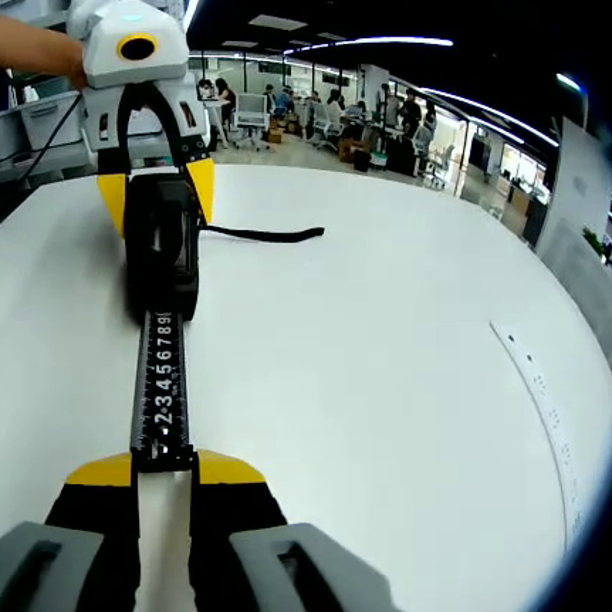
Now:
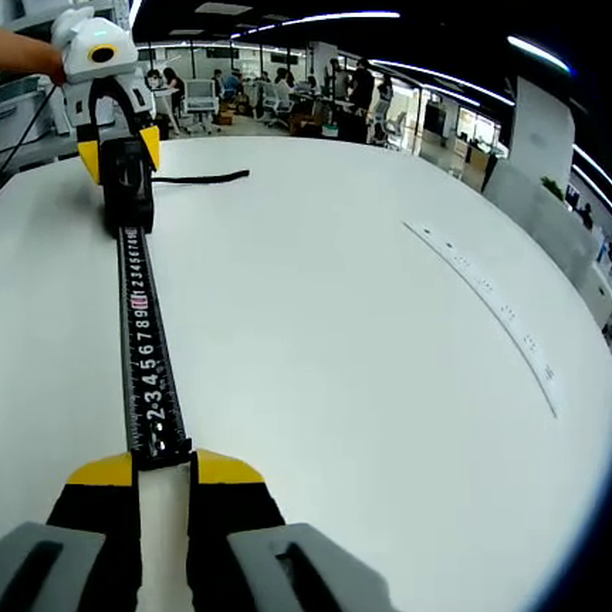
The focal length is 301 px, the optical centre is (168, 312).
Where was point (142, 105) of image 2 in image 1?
[192, 127]
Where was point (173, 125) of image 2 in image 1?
[222, 138]
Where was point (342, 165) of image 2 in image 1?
[416, 221]
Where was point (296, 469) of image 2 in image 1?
out of view
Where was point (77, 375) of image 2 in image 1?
hidden
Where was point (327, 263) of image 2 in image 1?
[413, 402]
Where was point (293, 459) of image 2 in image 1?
out of view
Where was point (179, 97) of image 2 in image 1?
[230, 109]
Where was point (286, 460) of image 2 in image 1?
out of view
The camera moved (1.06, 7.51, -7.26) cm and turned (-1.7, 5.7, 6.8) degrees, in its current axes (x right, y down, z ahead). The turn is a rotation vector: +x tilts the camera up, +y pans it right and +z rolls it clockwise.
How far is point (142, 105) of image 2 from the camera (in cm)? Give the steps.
Same point in image 1: (192, 127)
Lens distortion: too large to triangulate
Estimated depth ≈ 27.0 cm
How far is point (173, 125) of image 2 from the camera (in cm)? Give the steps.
Same point in image 1: (222, 138)
Lens distortion: too large to triangulate
Estimated depth ≈ 354.7 cm
